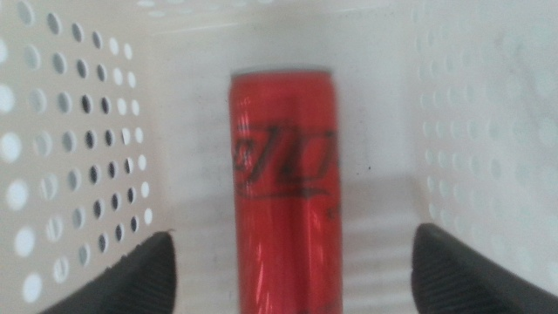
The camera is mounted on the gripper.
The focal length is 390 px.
From where the picture was taken, the slim red can at [283, 192] is about one hundred eighty-three millimetres away.
Of the spot at [69, 112] and the spot at [162, 267], the shallower in depth is the spot at [162, 267].
The camera is separated from the spot at [214, 197] by two hundred thirty-one millimetres.
Of the spot at [37, 158] and the spot at [175, 85], the lower depth value goes to the spot at [37, 158].
